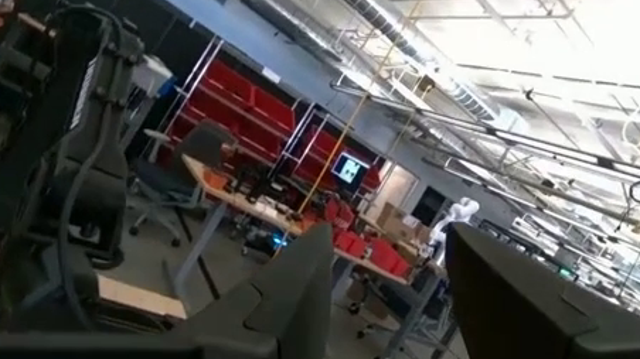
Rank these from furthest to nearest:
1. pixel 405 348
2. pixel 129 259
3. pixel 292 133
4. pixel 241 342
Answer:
pixel 292 133, pixel 405 348, pixel 129 259, pixel 241 342

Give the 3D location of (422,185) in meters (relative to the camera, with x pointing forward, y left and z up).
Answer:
(5.446, -1.238, -0.074)

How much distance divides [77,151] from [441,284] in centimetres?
373.6

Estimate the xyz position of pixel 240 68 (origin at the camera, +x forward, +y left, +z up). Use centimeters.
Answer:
(484.1, 84.0, 117.8)

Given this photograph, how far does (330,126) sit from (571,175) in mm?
2871

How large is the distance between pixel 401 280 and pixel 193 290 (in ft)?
5.067

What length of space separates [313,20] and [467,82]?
1828 mm

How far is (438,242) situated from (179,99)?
2.841 m

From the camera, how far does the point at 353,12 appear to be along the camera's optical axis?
489.5 centimetres

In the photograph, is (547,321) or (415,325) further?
(415,325)

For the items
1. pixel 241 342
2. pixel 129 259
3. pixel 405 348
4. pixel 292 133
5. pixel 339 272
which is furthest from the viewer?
pixel 292 133

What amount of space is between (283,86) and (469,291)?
5.108 metres

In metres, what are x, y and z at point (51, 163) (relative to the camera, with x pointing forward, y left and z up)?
(0.393, 0.225, 0.014)

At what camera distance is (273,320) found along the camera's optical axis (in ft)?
0.204

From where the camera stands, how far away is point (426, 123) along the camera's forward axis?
5.498 m

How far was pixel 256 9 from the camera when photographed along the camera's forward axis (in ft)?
16.444

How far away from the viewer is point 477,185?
18.476 ft

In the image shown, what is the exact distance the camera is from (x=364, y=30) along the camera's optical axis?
4969 millimetres

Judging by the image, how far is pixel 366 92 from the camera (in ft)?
17.689

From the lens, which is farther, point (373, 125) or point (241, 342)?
point (373, 125)

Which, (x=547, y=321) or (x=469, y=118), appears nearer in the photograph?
(x=547, y=321)

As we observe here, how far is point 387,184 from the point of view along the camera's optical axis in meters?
5.264

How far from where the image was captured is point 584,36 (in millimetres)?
3391
